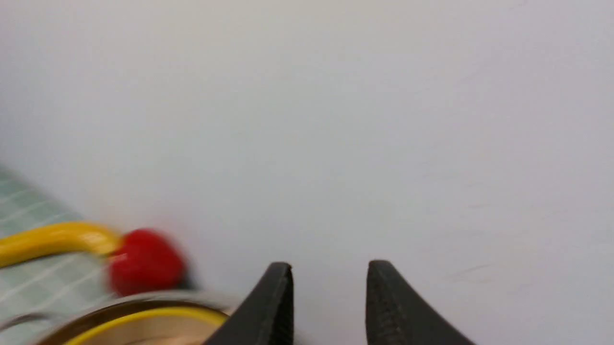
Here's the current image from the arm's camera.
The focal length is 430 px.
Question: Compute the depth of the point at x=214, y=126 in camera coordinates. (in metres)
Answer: About 0.438 metres

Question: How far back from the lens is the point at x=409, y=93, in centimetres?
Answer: About 31.9 centimetres

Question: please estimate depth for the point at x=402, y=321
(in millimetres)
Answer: About 84 millimetres

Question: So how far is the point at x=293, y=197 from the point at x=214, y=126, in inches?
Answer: About 4.3 inches

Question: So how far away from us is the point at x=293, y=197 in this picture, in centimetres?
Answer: About 41.9 centimetres

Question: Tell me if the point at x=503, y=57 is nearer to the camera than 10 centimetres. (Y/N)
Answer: N

